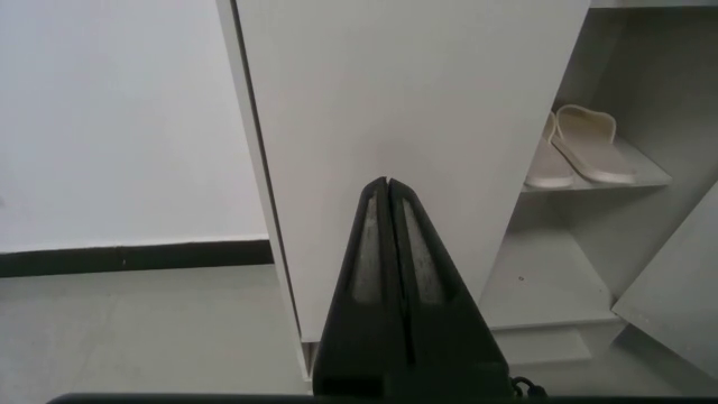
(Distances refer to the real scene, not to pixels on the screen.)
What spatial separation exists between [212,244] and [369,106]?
493mm

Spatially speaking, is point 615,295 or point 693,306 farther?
point 615,295

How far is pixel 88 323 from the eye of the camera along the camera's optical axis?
595 mm

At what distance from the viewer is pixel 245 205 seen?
0.595 meters

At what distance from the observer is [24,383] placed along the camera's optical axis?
53.0 cm

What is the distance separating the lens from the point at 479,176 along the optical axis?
0.938 feet

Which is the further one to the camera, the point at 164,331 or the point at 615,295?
the point at 164,331

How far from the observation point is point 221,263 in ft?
2.177

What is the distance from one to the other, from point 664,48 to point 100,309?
85.4 centimetres

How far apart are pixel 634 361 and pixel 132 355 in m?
0.746

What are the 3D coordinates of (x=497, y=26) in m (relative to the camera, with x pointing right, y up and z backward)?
(0.081, 0.104, -0.212)

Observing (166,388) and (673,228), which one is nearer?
(673,228)

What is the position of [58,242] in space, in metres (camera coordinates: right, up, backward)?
(-0.498, -0.060, -0.619)

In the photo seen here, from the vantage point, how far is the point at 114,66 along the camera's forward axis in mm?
445

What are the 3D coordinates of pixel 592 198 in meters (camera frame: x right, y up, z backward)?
(0.327, 0.013, -0.512)

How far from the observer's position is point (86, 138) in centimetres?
50.3

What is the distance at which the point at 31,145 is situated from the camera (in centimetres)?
50.4

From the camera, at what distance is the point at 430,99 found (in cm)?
23.8

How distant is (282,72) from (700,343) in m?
0.502

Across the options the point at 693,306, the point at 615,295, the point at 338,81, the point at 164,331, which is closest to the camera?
the point at 338,81

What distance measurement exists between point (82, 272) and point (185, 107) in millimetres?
400

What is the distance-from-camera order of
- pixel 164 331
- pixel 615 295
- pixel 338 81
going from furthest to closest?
1. pixel 164 331
2. pixel 615 295
3. pixel 338 81

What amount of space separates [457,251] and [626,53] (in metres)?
0.342
